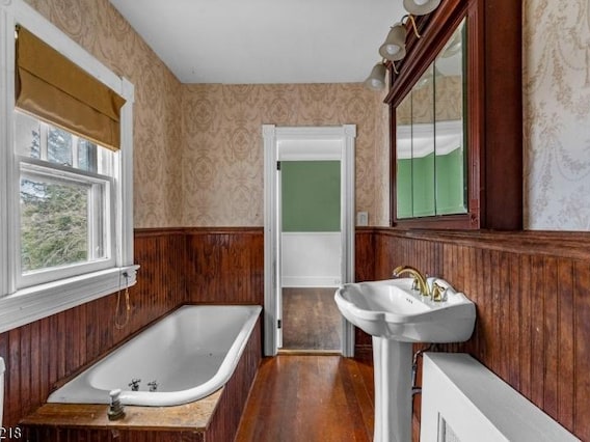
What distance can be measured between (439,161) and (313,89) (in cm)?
170

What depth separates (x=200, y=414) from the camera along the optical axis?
1.29 metres

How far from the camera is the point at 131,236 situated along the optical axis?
2.02 meters

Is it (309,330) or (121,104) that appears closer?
(121,104)

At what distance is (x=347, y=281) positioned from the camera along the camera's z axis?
2.79 meters

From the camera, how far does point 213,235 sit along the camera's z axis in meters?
2.86

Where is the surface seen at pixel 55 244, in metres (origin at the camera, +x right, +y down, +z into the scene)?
(-1.14, 0.11, 1.53)

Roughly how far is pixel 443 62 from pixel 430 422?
1.46 metres

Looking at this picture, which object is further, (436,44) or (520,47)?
(436,44)

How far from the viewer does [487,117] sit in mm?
1047

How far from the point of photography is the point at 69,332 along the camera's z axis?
1518 millimetres

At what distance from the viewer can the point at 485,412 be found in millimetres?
856

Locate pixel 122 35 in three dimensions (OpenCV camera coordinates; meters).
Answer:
(-1.05, -1.13, 1.95)

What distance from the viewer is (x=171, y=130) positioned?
2.68 m

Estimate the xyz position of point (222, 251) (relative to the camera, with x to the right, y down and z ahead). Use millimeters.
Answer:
(-644, 274, 2858)

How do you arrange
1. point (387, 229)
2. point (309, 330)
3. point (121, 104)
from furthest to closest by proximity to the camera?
1. point (309, 330)
2. point (387, 229)
3. point (121, 104)

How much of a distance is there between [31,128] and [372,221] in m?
2.35

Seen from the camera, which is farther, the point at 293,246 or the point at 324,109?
the point at 293,246

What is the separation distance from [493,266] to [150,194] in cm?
215

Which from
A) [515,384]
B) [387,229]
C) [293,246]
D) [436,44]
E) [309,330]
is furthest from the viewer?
[293,246]

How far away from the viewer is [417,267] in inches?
72.5

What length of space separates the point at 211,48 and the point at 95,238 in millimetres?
1495

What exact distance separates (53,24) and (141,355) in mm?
1838
